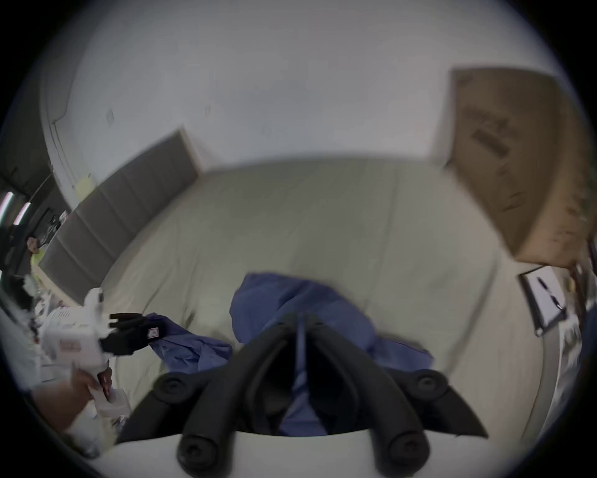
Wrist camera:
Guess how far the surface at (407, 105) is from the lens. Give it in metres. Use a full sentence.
Relative to the camera, the surface at (407, 105) sits at a depth of 0.505 m.
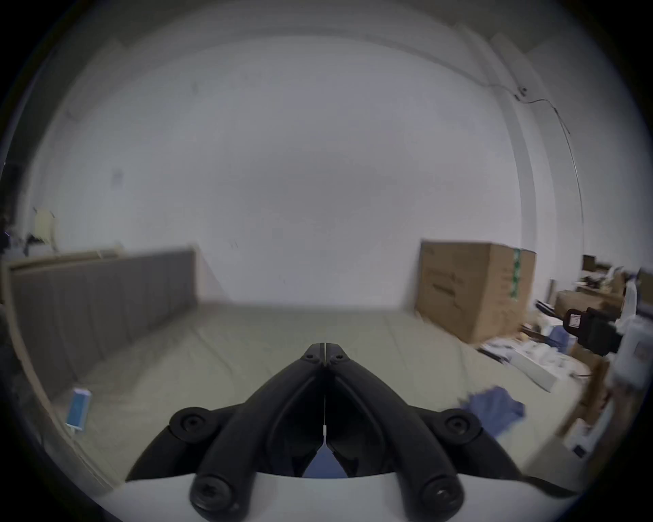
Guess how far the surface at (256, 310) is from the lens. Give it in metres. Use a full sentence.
Relative to the camera, the surface at (256, 310) sits at a depth of 1.044 m.
